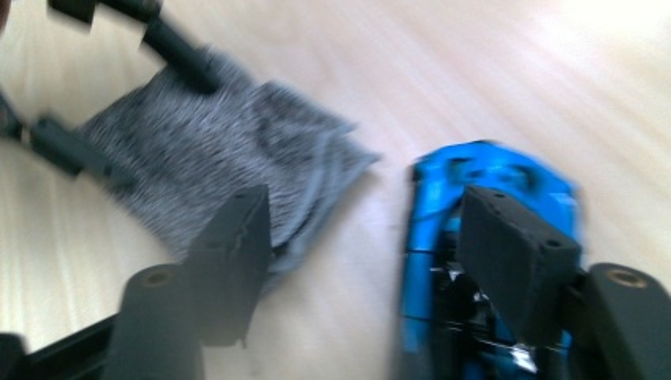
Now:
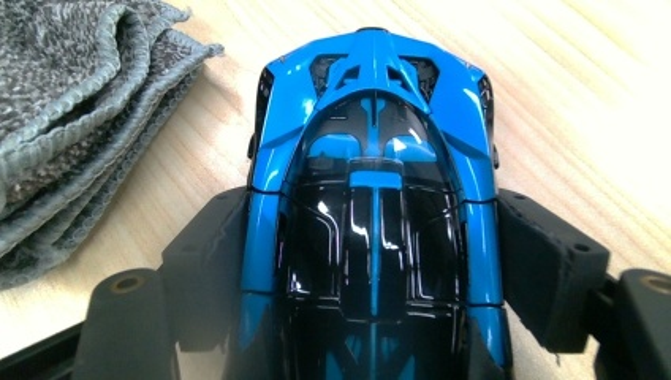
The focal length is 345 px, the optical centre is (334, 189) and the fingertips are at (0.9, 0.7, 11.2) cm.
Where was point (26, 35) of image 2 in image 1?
[262, 140]
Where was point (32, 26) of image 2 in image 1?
[267, 135]
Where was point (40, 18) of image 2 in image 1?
[274, 132]
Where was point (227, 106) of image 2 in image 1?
[384, 194]
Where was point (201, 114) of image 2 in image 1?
[368, 200]
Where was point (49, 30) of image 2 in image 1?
[279, 141]
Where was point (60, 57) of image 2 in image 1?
[282, 158]
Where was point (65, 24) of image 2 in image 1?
[291, 140]
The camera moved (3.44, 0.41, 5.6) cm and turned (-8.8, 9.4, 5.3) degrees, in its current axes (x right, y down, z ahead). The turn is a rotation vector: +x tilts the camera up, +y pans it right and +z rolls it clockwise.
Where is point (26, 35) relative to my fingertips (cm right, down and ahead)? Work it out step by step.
Match in image 1: (262, 140)
Lens distortion: small
Corrected for the turn = (262, 140) rotated by (8.8, -9.4, -5.3) degrees = (189, 91)
Parallax in x = 189 - 26 = 163 px
Pixels from centre = 189 - 334 = -145 px
Depth = (focal length * move right - pixels from centre * move ahead) / parallax = (345 * 3.44 - (-145) * 5.6) / 163 = (1186.8 - (-812)) / 163 = 1998.8 / 163 = 12.3 cm
Right of the camera = (x - centre x) * depth / focal length = (26 - 334) * 12.3 / 345 = -11.0 cm
Down from the camera = (y - centre y) * depth / focal length = (35 - 189) * 12.3 / 345 = -5.5 cm
From the fingertips = (right, down, depth) - fingertips = (-11.0, -5.5, 12.3) - (0.9, 0.7, 11.2) = (-11.9, -6.2, 1.1) cm
Would closing now pinch that exact spot? no
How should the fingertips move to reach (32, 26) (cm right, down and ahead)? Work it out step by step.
Match in image 1: (267, 135)
Lens distortion: small
Corrected for the turn = (267, 135) rotated by (8.8, -9.4, -5.3) degrees = (194, 85)
Parallax in x = 194 - 32 = 162 px
Pixels from centre = 194 - 334 = -140 px
Depth = (focal length * move right - pixels from centre * move ahead) / parallax = (345 * 3.44 - (-140) * 5.6) / 162 = (1186.8 - (-784)) / 162 = 1970.8 / 162 = 12.2 cm
Right of the camera = (x - centre x) * depth / focal length = (32 - 334) * 12.2 / 345 = -10.7 cm
Down from the camera = (y - centre y) * depth / focal length = (26 - 189) * 12.2 / 345 = -5.8 cm
From the fingertips = (right, down, depth) - fingertips = (-10.7, -5.8, 12.2) - (0.9, 0.7, 11.2) = (-11.6, -6.5, 1.0) cm
Would closing now pinch that exact spot? no
